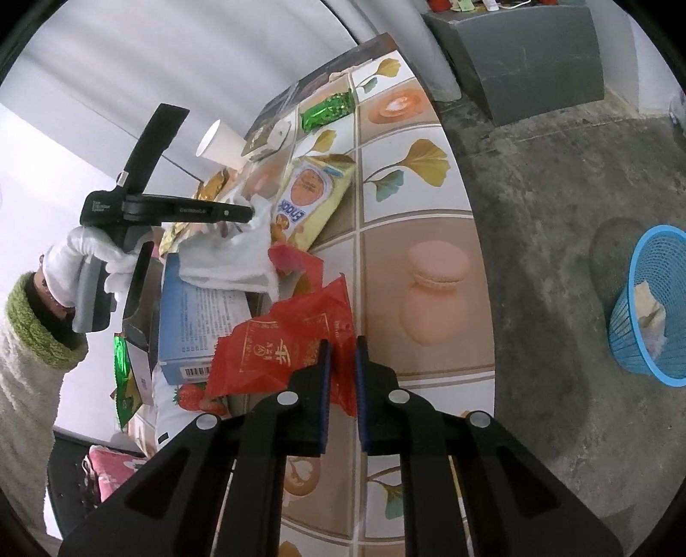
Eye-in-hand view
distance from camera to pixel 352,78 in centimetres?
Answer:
~28.8 cm.
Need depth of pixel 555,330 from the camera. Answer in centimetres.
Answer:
~41.5 cm.
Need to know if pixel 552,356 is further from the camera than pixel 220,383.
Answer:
Yes.
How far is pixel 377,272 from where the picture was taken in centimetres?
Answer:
~15.7 cm.
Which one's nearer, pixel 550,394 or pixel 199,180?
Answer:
Pixel 550,394.
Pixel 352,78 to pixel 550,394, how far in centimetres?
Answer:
~65.8 cm.
